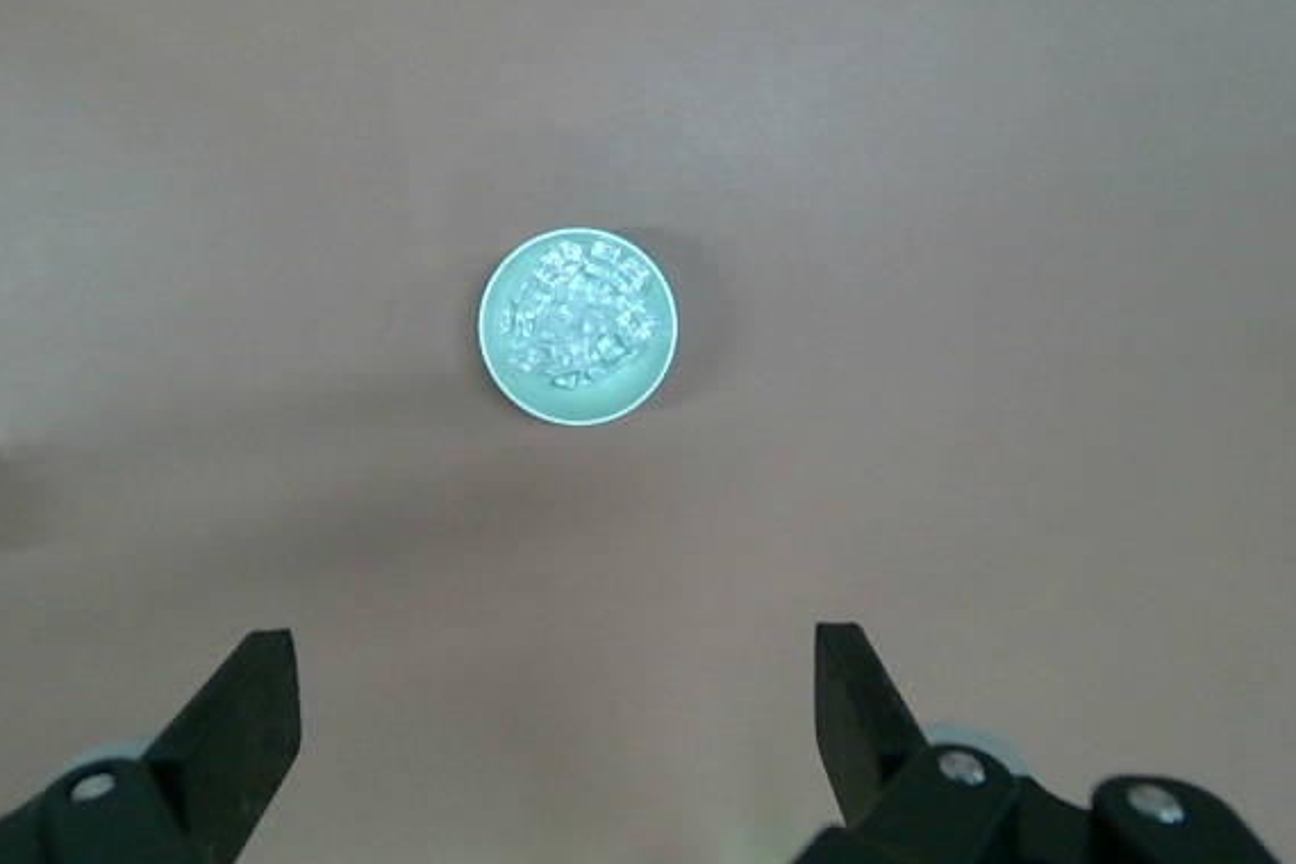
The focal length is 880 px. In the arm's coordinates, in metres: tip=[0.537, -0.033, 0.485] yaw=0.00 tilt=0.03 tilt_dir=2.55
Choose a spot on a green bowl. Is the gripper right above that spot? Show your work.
Green bowl: pixel (605, 399)
Spot straight below the gripper: (610, 343)
Offset right in the image ≈ -0.004 m
Offset up in the image ≈ -0.038 m
Image right, in the arm's axes = (cos(yaw), sin(yaw)) = (cos(0.00), sin(0.00)) = (1.000, 0.000)
Image up, in the arm's axes = (-sin(yaw), cos(yaw)) = (0.000, 1.000)
Move = offset right × image right + offset up × image up = -0.004 × (1.000, 0.000) + (-0.038) × (0.000, 1.000) = (-0.004, -0.038) m
Target = tip + move = (0.537, -0.033) + (-0.004, -0.038) = (0.533, -0.071) m
Length of the move = √((-0.004)² + (-0.038)²) = 0.038 m
Lined up (within 0.02 m)? 0.038 ≥ 0.02, so no
